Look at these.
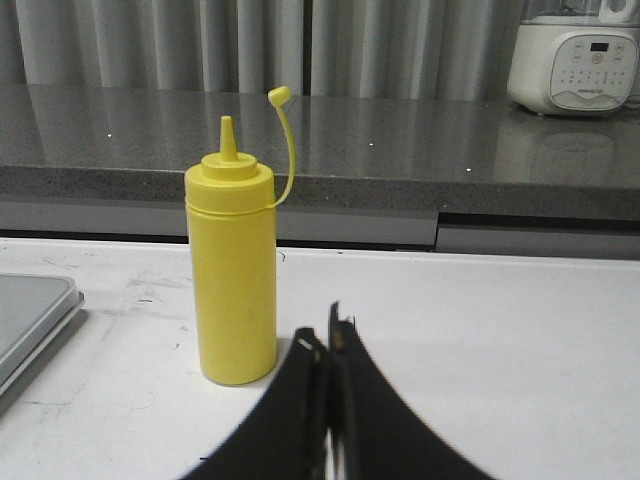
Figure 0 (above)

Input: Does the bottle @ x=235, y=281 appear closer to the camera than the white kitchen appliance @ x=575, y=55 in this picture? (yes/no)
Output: Yes.
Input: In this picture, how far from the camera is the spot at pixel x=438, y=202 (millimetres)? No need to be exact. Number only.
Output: 568
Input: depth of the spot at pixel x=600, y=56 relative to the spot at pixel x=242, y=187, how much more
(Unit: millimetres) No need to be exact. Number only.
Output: 526
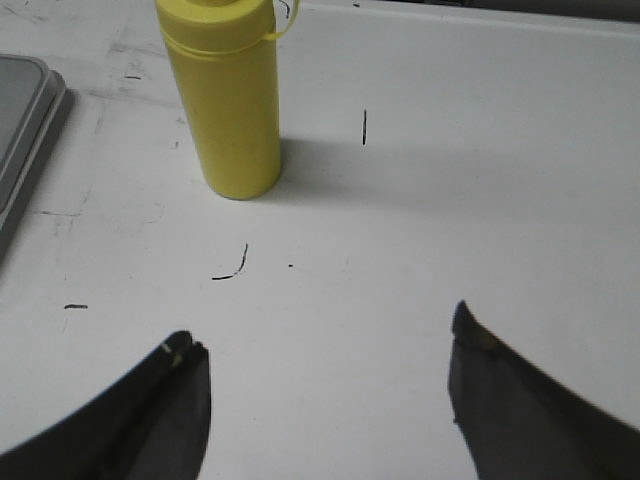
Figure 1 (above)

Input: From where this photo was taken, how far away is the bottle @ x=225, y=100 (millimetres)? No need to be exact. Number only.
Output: 286
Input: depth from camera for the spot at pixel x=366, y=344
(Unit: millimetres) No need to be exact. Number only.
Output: 332
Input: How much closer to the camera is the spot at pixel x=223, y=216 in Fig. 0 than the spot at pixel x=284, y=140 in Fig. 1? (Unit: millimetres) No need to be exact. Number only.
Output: 90
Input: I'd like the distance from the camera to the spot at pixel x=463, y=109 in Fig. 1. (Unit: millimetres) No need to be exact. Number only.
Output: 437
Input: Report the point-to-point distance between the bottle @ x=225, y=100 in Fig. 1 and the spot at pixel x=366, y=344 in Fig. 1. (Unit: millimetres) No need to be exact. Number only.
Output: 181
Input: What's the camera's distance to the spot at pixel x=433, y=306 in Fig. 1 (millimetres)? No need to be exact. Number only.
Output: 347
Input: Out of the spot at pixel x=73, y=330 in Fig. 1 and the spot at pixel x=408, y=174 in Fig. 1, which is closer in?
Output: spot at pixel x=73, y=330 in Fig. 1
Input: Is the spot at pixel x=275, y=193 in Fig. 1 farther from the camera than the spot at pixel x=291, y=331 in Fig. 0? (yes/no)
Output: No.
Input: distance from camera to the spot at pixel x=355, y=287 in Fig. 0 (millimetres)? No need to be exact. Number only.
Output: 524
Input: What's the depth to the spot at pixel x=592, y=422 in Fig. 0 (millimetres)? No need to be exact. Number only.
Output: 354
